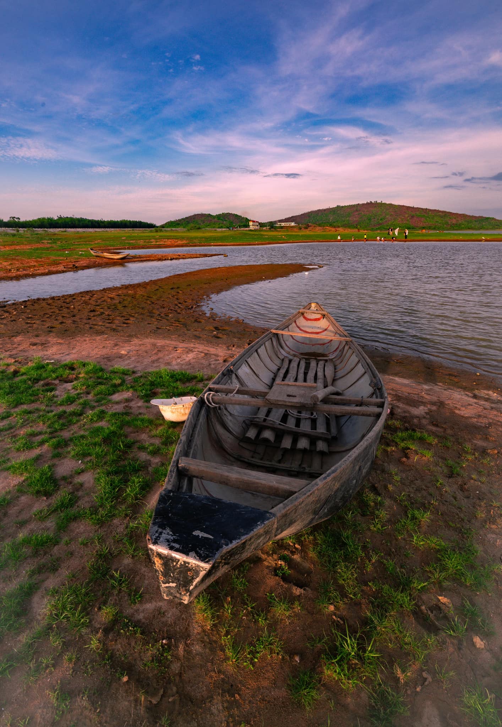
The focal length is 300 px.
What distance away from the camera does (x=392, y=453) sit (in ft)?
18.9

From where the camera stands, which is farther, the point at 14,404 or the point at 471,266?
the point at 471,266

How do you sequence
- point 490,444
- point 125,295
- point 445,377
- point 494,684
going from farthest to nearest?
point 125,295
point 445,377
point 490,444
point 494,684

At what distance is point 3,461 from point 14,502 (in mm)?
1122

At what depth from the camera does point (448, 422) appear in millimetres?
6891

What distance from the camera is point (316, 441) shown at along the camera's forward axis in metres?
5.58

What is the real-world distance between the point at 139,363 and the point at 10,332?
738cm

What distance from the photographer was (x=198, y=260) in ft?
147

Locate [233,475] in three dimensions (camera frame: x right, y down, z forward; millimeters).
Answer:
(-194, 1264, 3318)

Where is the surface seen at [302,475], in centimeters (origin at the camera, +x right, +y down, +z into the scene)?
(84, 184, 485)

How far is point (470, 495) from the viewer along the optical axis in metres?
4.83

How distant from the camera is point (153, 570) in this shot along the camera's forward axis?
3699 mm

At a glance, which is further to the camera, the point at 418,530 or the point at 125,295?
the point at 125,295

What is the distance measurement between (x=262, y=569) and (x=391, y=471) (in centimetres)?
292

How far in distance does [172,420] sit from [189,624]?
3.64 meters

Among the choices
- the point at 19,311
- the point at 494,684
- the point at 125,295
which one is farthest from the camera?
the point at 125,295

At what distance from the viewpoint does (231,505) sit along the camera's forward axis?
2738 millimetres

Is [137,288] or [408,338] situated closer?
[408,338]

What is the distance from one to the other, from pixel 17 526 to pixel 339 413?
500 cm

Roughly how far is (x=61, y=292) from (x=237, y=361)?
71.5 ft

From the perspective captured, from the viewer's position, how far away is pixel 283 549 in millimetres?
3914

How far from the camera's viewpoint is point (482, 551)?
3.90m

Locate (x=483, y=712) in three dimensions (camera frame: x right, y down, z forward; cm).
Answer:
(199, 298, 252)
